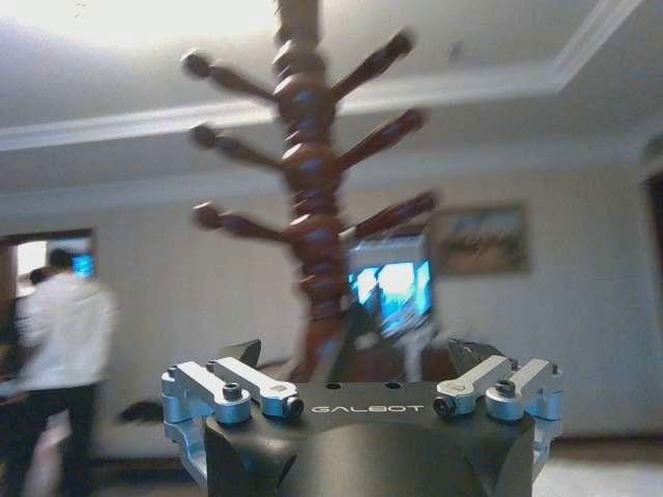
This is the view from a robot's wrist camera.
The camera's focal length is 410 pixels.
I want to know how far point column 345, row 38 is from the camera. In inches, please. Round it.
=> Its depth is about 84 in.
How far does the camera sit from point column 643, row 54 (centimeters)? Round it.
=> Point column 643, row 54 sits about 226 cm away.
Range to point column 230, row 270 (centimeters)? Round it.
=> Its depth is about 368 cm.
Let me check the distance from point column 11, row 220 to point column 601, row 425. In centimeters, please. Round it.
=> Close to 561 cm.
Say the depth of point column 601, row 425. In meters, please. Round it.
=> It's 3.22 m away.
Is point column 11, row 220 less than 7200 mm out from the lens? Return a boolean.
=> True
